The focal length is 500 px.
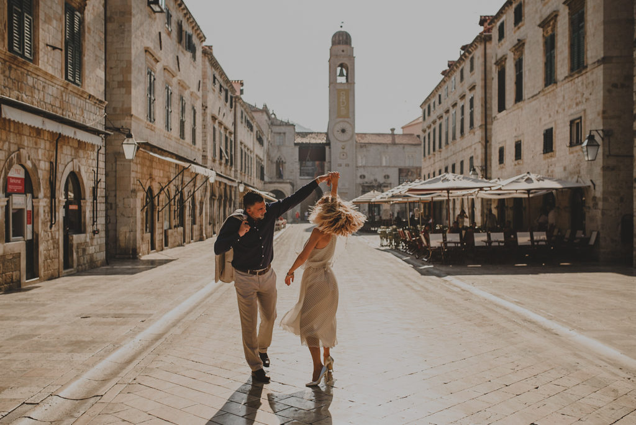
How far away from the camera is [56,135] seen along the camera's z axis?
11820 millimetres

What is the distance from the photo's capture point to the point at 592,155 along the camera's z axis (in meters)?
14.5

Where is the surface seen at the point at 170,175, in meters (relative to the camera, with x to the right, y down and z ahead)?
(-6.16, -1.54, 20.95)

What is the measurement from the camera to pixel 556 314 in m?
7.56

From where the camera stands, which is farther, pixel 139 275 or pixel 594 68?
pixel 594 68

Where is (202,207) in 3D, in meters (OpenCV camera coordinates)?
(-6.31, -0.29, 27.31)

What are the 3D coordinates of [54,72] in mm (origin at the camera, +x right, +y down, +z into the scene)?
(-6211, -3299, 11812)

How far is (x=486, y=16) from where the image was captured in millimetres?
29938

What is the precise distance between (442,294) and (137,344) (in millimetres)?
6031

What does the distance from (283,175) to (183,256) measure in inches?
2253

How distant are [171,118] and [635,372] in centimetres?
1954

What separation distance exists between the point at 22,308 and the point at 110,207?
8480 mm

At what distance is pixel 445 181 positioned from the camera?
639 inches

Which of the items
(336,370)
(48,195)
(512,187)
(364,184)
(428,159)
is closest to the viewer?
(336,370)

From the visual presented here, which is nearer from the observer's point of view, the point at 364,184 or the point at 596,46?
the point at 596,46

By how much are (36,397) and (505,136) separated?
23.6 metres

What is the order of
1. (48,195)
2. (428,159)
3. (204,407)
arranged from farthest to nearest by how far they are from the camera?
1. (428,159)
2. (48,195)
3. (204,407)

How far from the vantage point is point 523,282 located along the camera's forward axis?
36.3 feet

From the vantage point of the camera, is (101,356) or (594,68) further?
(594,68)

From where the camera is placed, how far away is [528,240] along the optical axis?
51.3 ft

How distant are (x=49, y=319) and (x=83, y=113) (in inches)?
307

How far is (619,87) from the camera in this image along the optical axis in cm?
1545

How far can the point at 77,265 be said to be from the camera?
13.0m
